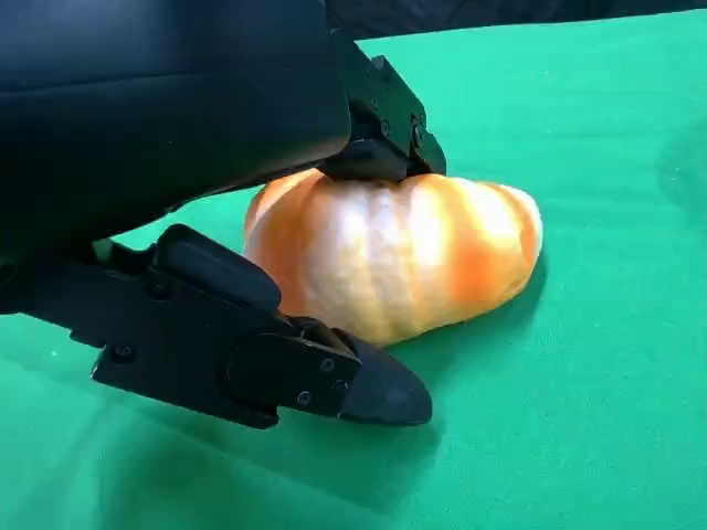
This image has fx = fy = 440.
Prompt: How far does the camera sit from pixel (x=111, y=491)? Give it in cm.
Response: 12.2 cm

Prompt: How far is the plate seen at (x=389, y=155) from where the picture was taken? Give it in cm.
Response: not in frame

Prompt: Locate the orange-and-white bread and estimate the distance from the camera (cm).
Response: (x=410, y=258), 12.1 cm

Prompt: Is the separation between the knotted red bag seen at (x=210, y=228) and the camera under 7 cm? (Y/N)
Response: not visible

